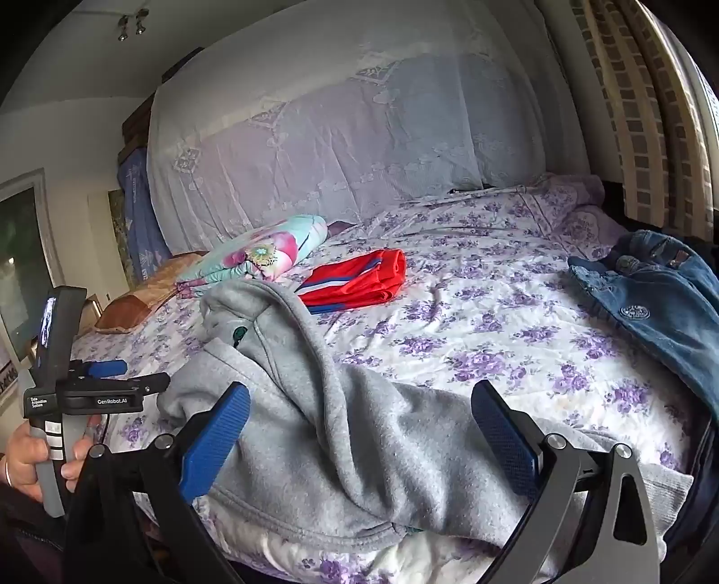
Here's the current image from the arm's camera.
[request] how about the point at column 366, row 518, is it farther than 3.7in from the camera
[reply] yes
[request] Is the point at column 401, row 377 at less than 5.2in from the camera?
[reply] no
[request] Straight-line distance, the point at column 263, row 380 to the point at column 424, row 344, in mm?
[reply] 205mm
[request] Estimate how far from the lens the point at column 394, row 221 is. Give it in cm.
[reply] 86.6cm
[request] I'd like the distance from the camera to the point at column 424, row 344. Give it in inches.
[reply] 13.6in
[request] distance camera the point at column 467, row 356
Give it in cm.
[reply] 30.6cm
